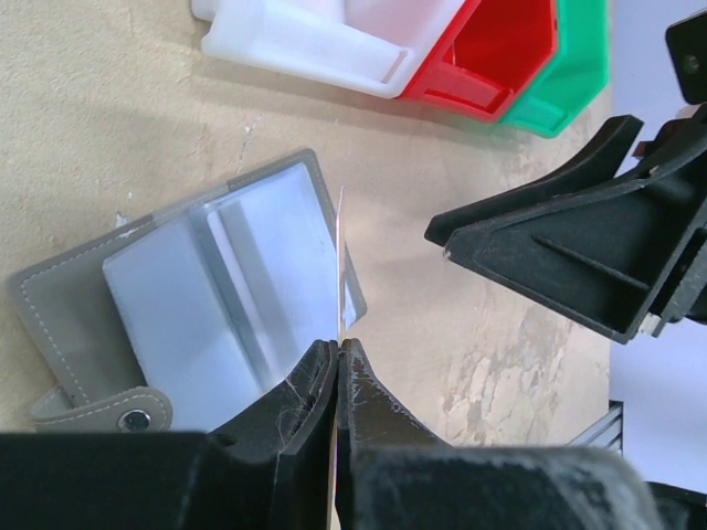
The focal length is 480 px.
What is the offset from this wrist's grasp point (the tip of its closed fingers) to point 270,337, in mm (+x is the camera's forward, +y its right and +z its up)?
(83, -36, -9)

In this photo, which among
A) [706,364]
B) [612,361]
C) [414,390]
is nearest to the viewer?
[414,390]

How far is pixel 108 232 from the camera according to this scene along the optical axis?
0.19 metres

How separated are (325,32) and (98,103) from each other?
10.0 cm

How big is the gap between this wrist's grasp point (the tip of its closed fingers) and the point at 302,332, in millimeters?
100

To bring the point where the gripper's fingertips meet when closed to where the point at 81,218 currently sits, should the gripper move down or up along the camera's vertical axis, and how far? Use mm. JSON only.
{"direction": "up", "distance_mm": 44}

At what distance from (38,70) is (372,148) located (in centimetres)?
18.2

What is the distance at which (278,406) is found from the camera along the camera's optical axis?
89mm

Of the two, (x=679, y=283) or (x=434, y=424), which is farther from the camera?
(x=434, y=424)

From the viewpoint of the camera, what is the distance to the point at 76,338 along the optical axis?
18.0 centimetres

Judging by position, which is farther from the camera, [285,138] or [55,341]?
[285,138]

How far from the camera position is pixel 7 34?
165 mm

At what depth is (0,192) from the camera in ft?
0.54

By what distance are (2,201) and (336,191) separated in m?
0.16

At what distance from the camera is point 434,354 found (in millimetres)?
356

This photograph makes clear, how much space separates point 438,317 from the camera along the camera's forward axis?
0.36 m

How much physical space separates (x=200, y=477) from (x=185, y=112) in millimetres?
207

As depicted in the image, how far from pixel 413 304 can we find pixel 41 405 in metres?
0.23

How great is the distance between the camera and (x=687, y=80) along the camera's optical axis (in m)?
0.23

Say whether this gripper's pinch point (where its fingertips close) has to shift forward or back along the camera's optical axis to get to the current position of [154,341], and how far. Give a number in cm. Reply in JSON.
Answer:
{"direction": "forward", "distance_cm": 4.4}

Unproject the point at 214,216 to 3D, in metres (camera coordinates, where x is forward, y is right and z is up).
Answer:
(0.209, -0.060, 0.021)

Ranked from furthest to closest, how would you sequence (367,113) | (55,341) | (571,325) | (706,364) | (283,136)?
(706,364), (571,325), (367,113), (283,136), (55,341)

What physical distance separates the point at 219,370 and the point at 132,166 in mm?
93

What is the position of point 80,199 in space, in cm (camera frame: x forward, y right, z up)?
(18.1, -10.3, 2.5)

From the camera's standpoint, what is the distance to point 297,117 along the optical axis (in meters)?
0.26

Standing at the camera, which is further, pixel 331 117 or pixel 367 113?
pixel 367 113

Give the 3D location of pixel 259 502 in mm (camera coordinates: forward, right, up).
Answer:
(47, -9, -24)
